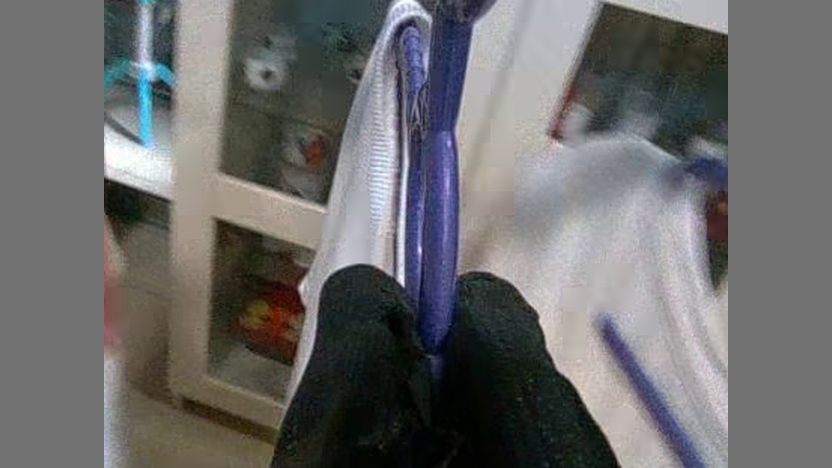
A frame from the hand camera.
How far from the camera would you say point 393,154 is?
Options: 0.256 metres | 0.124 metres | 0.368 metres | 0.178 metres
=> 0.124 metres
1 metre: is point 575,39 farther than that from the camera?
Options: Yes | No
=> No
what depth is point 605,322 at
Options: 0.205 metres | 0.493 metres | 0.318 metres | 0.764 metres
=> 0.205 metres
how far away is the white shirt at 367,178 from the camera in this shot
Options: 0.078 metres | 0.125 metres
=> 0.125 metres
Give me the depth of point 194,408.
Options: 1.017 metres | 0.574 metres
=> 1.017 metres
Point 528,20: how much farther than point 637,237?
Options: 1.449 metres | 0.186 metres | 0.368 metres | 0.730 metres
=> 0.368 metres
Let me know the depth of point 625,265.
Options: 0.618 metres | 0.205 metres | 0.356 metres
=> 0.205 metres
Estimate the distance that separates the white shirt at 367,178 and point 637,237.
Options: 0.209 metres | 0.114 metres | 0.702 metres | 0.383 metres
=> 0.114 metres
